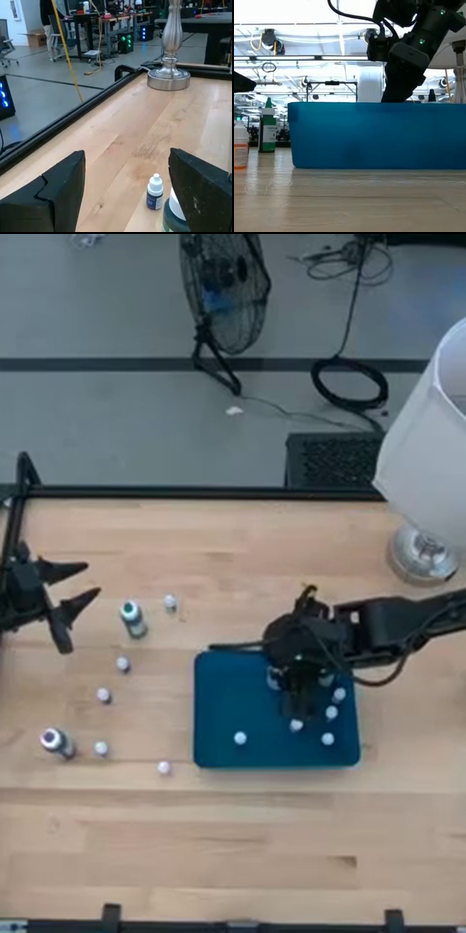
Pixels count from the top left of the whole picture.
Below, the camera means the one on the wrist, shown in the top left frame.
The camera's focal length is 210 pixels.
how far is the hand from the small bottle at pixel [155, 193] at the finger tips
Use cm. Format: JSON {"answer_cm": 14.9}
